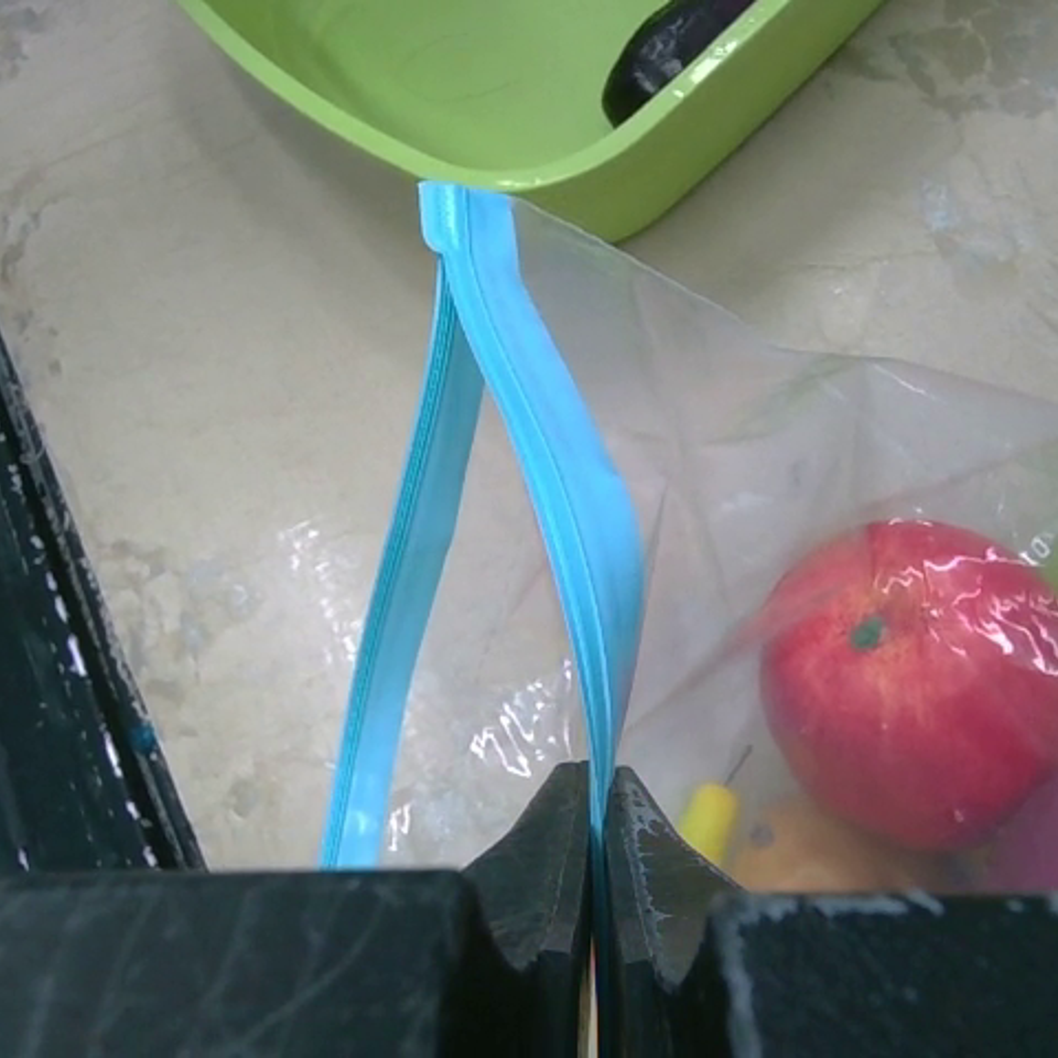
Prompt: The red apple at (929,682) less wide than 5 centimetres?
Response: nope

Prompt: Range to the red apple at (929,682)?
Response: About 20.4 centimetres from the camera.

